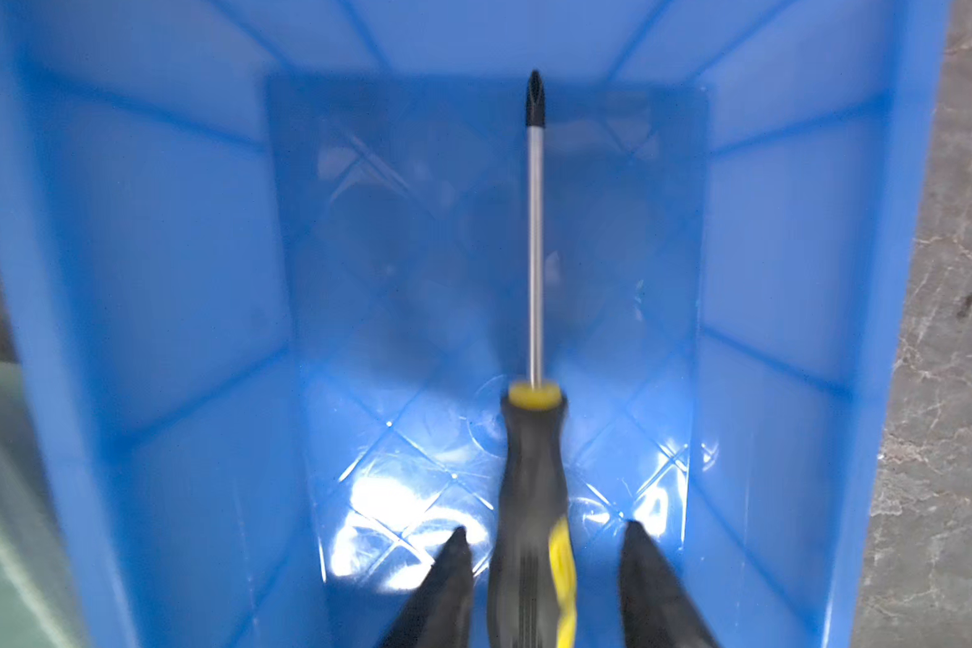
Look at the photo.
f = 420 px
> Lateral shift needed to align the end effector with the screwdriver near (x=532, y=508) (centimeters)?
left by 0.2
> How far vertically does the screwdriver near (x=532, y=508) sit from the gripper's forward line, in the gripper's own frame (centimeters)?
up by 0.2
